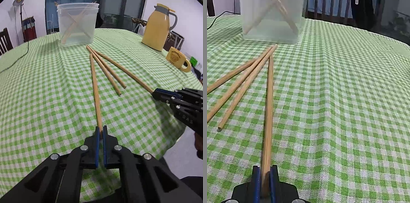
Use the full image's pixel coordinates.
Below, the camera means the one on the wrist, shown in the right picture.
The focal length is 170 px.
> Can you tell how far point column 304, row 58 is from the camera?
309mm
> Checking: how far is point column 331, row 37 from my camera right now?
468mm
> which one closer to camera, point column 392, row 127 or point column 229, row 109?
Point column 229, row 109
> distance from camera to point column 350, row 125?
187mm
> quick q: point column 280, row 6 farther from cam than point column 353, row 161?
Yes
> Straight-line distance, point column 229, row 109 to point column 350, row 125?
132mm
